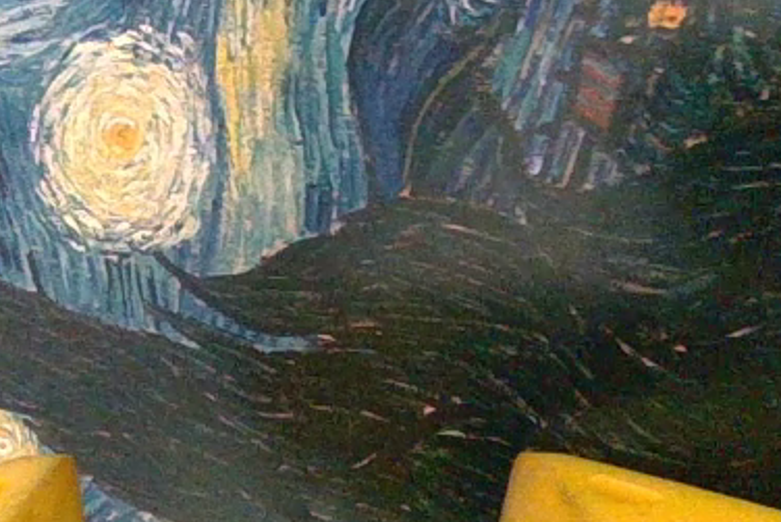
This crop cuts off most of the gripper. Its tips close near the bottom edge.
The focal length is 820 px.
The separation between the fingertips and the painted box located at (131, 107) measures 58 millimeters.
